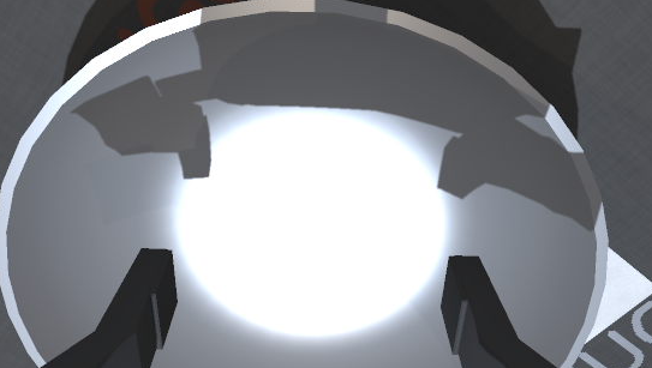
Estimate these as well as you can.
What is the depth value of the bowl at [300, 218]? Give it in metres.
Approx. 0.201m.

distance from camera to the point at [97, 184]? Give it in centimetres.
Approx. 17.6cm.

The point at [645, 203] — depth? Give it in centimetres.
Approx. 20.2cm.

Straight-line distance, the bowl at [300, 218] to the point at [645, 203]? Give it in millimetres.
Approx. 119mm.

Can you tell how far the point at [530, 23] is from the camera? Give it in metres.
Approx. 0.172m.

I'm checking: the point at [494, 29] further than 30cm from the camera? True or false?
False.

